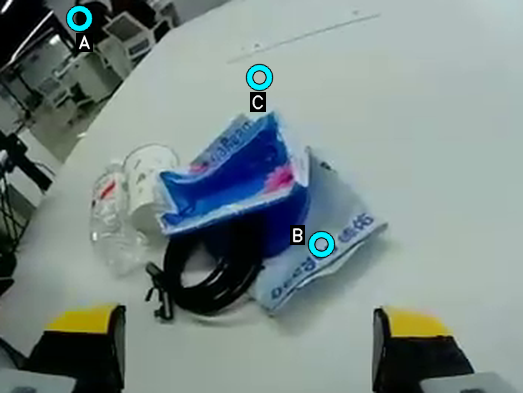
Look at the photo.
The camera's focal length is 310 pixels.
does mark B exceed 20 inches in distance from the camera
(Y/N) N
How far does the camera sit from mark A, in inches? 105.1 inches
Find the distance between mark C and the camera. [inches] 18.0 inches
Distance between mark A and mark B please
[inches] 150.2 inches
